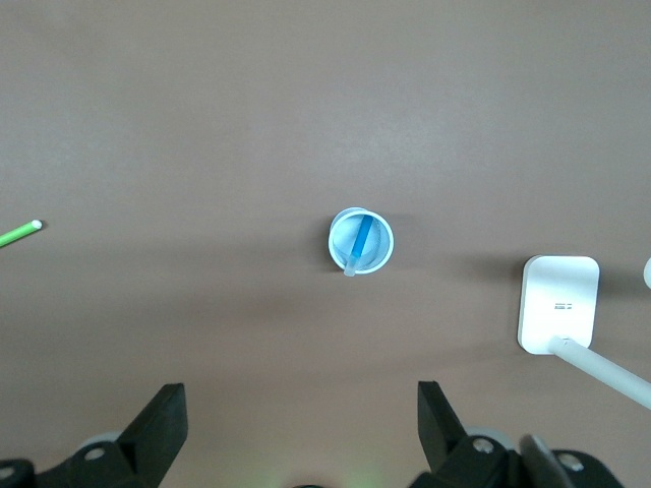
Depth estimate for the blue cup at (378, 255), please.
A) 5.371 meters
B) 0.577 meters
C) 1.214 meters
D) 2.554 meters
B
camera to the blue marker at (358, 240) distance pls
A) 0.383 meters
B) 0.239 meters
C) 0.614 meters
C
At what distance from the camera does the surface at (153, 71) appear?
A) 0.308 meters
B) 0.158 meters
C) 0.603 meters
C
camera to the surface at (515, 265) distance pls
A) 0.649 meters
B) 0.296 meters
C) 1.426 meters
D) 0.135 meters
A
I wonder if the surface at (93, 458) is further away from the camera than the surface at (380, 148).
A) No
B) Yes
A
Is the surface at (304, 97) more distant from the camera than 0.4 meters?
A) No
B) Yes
B
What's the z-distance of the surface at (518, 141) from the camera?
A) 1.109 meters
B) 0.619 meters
B
